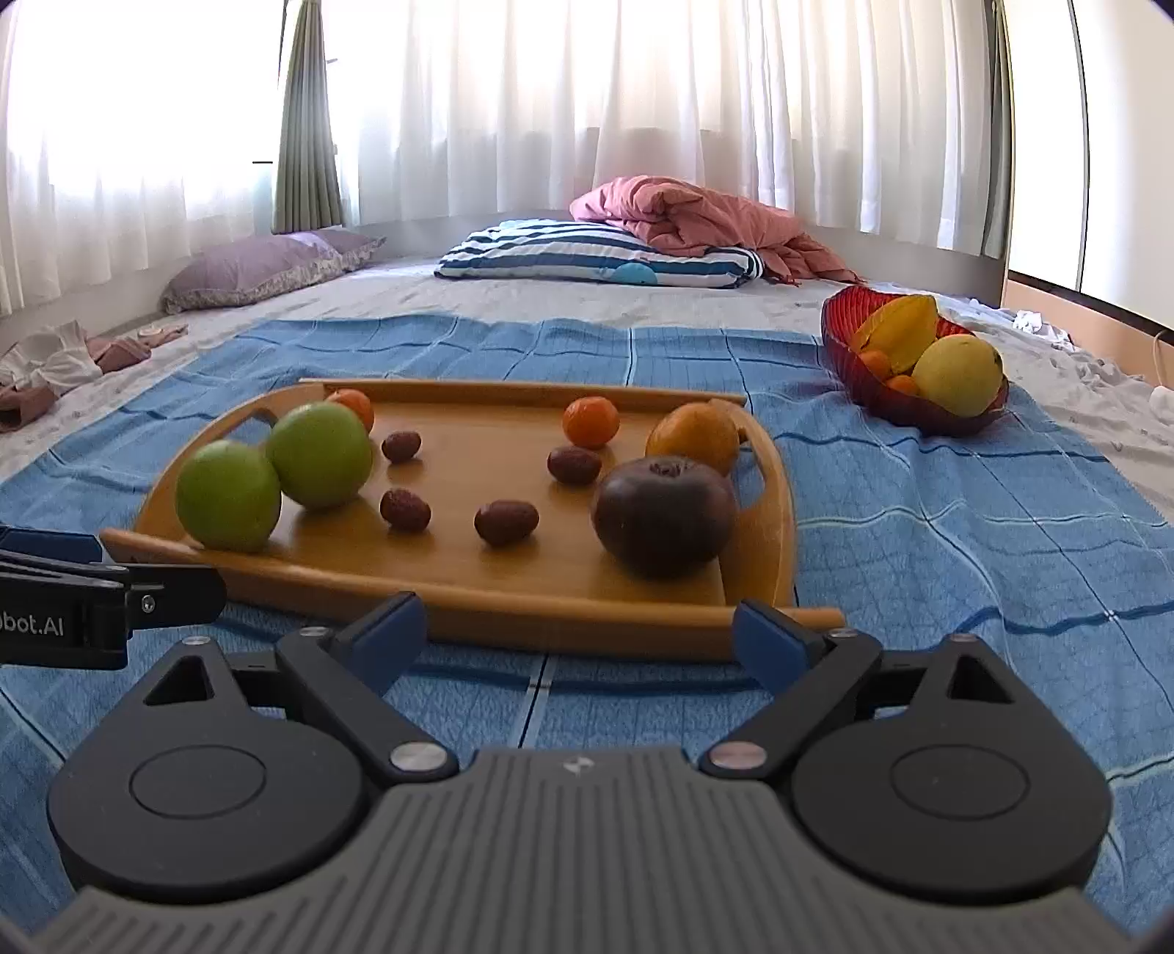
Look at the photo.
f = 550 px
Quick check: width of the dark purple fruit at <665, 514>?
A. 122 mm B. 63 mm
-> B
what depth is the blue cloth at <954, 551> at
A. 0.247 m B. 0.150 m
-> A
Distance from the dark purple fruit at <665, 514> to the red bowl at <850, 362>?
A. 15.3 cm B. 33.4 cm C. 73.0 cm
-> B
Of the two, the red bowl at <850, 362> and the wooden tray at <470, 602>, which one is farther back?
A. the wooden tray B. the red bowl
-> B
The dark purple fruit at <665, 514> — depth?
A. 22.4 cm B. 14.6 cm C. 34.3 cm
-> A
